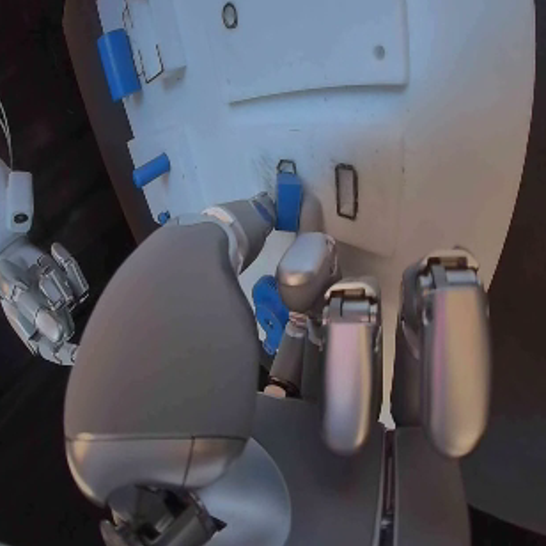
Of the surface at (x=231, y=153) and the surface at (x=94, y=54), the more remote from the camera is the surface at (x=94, y=54).
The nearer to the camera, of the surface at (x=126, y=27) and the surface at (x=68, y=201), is the surface at (x=126, y=27).
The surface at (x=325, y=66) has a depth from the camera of 8.9 centimetres.
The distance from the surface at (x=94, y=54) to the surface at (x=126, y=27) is 21.1 centimetres.
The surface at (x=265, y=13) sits 9.0 centimetres from the camera.
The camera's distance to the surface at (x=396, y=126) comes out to 9.0 centimetres.
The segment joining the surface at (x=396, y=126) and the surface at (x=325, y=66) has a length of 3.8 centimetres.
